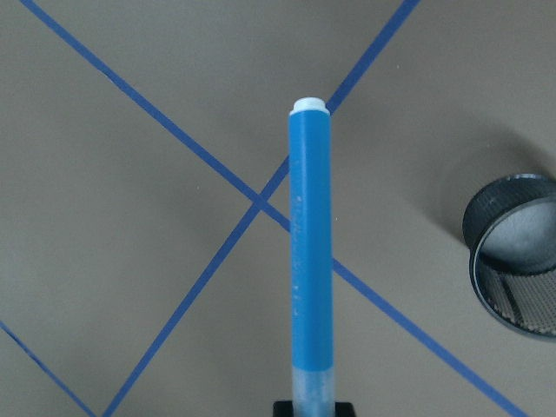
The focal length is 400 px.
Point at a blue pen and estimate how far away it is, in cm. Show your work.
Position in the image: (309, 116)
Opposite edges: (292, 257), (331, 256)
Size in the image = √((331 − 292)² + (257 − 256)²) = 39 px
Physical size ≈ 1.4 cm
Depth = focal length × physical size / size in the image = 400 × 1.4 / 39 = 14.4 cm
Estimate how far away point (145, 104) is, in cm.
40.4
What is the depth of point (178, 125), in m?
0.397
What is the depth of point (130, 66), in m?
0.400
